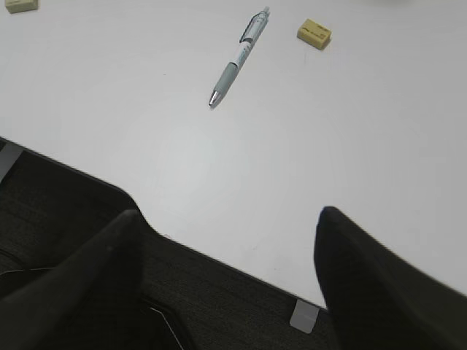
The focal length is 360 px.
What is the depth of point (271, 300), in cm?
97.6
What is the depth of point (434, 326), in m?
0.06
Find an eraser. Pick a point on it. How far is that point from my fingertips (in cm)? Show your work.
Where the fingertips would meet: pixel (231, 236), depth ≈ 12.1 cm
Eraser: pixel (314, 33), depth ≈ 39.7 cm
Ahead = object depth − fingertip depth = 39.7 − 12.1 = 27.6 cm
Right of the fingertips ≈ 8.9 cm
Down from the fingertips ≈ -16.7 cm
Total distance = √(ahead² + right² + down²) = √(27.6² + 8.9² + (-16.7)²) = 33.5 cm
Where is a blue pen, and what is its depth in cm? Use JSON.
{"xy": [237, 60], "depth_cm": 38.3}
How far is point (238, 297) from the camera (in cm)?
97.6
